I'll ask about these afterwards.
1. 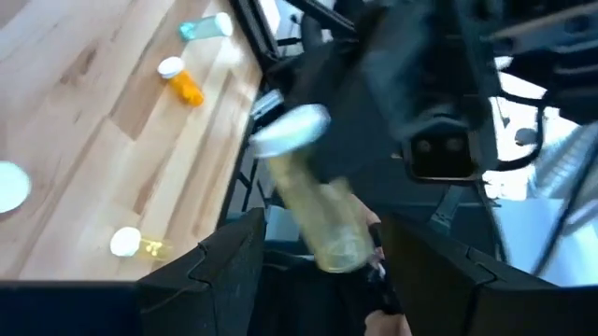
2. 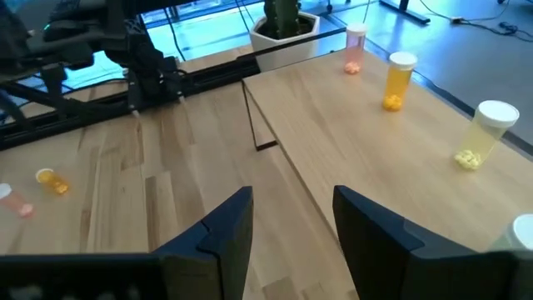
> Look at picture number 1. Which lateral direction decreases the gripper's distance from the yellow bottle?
Left
